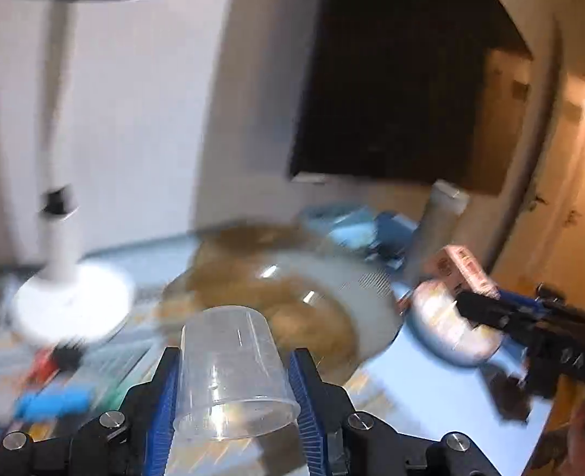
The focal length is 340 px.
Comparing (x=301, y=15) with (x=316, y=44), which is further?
(x=301, y=15)

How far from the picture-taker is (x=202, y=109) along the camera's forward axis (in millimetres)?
434

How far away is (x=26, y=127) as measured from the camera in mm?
293

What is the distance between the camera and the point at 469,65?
0.584 m

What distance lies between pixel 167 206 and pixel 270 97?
0.765 feet

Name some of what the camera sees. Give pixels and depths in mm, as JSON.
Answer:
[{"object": "brown bowl", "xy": [282, 300], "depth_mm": 471}]

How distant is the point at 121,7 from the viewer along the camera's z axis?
0.969ft

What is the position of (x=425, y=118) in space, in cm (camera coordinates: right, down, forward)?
(25.8, -22.6, 57.2)

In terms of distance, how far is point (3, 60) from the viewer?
0.768ft

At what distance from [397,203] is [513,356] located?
1.562 feet

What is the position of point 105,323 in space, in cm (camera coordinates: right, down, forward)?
(-20.8, 9.4, 32.2)

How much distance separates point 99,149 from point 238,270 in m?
0.256

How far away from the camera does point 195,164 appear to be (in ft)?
1.543

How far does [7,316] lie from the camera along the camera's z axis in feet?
0.951

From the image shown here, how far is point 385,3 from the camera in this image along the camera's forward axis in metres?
0.395

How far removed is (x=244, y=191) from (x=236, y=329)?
457mm

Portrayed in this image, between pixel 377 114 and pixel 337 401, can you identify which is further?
pixel 377 114

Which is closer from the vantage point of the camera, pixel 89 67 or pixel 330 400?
pixel 330 400
